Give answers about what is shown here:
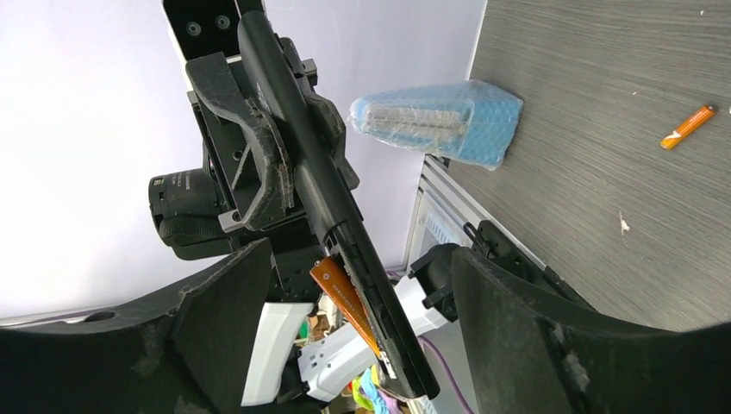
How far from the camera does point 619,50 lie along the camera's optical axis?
0.36 m

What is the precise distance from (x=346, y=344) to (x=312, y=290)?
154 millimetres

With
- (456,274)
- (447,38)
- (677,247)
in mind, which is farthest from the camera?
(447,38)

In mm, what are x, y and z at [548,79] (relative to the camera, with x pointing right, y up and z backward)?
(217, 154, -443)

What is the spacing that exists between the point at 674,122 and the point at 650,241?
0.11 m

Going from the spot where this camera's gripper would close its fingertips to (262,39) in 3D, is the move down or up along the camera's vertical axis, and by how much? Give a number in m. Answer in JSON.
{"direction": "up", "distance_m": 0.080}

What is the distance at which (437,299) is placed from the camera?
16.77 inches

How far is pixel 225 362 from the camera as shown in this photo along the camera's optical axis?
4.06 inches

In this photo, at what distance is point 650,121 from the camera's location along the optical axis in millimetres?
338

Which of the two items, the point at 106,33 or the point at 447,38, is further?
the point at 447,38

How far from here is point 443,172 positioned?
682 mm

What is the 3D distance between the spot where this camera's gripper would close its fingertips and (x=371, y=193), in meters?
0.60

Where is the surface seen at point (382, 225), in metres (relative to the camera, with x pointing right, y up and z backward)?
(0.031, -0.037, -0.801)

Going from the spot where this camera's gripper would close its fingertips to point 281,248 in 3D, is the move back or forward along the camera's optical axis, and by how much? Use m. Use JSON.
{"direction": "forward", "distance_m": 0.161}

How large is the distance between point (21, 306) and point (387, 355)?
0.80 meters

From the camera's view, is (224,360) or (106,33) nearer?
(224,360)

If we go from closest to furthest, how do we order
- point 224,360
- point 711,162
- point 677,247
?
point 224,360 < point 711,162 < point 677,247

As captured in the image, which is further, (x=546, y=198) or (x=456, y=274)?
(x=546, y=198)

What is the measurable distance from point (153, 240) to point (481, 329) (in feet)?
2.23

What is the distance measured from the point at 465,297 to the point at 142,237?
66.7 centimetres

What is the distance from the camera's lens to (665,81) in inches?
12.72

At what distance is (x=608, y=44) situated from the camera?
37.0 centimetres

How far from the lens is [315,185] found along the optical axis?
0.13 meters

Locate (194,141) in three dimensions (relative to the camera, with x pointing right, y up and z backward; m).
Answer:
(-0.272, 0.106, -0.583)

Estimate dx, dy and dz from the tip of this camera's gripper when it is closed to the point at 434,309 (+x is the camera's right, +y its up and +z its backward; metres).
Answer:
(0.080, -0.100, -0.283)

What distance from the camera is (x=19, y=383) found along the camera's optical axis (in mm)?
46

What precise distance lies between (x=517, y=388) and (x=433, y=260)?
1.241 ft
